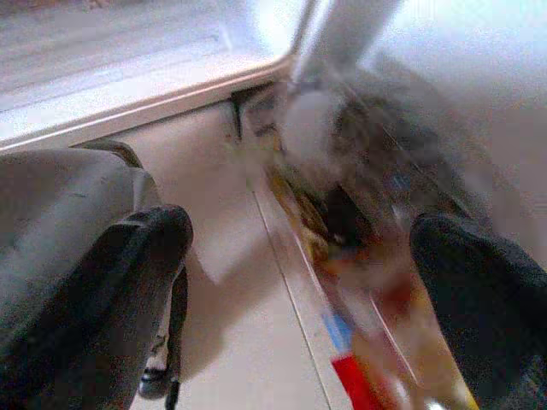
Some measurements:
Operator: What's the camera's distance to the point at (462,232)? Round it.
Robot: About 8 cm.
Operator: What's the camera's distance to the point at (114,226)? Round it.
Robot: About 8 cm.
Operator: What's the camera's distance to the point at (87,114)? Round it.
Robot: About 29 cm.
Operator: What's the camera's distance to the point at (158,275)? Round it.
Robot: About 8 cm.
Operator: What's the camera's distance to the point at (109,112)? Round it.
Robot: About 29 cm.
Operator: What's the camera's distance to the point at (530,388)? Round it.
Robot: About 6 cm.
Operator: From this vantage point, how far off is the point at (137,343)? Round it.
Robot: About 7 cm.
